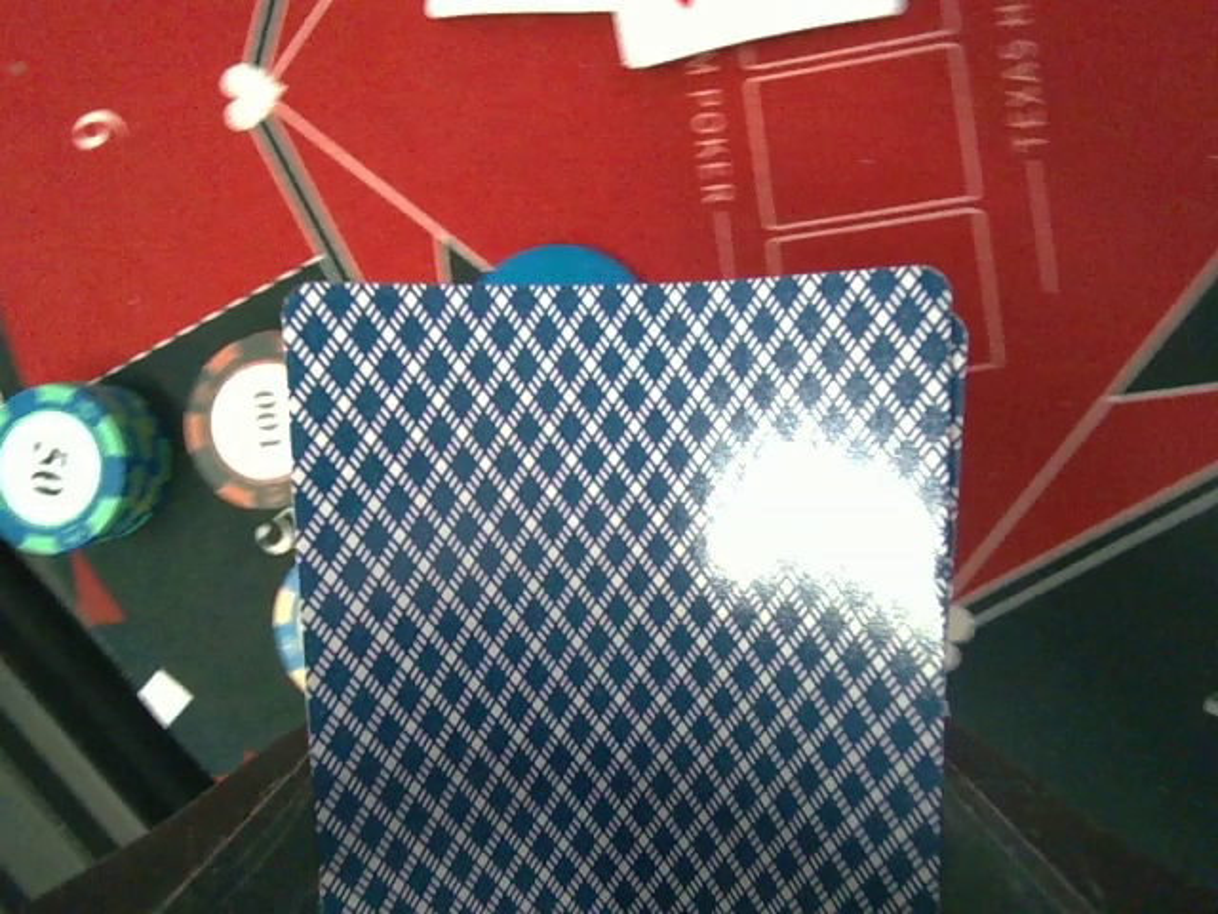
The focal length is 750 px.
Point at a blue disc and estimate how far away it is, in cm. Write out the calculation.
Pixel: (552, 265)
Edges: (499, 265), (619, 263)
Size in pixels = √((619 − 499)² + (265 − 263)²) = 120 px
True size ≈ 2.8 cm
Distance = focal length × true size ÷ size in pixels = 750 × 2.8 ÷ 120 = 17.5 cm
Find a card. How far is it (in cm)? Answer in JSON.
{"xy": [657, 29], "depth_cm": 16.7}
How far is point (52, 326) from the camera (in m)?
0.194
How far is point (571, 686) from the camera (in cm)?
7.2
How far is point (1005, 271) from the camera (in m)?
0.161
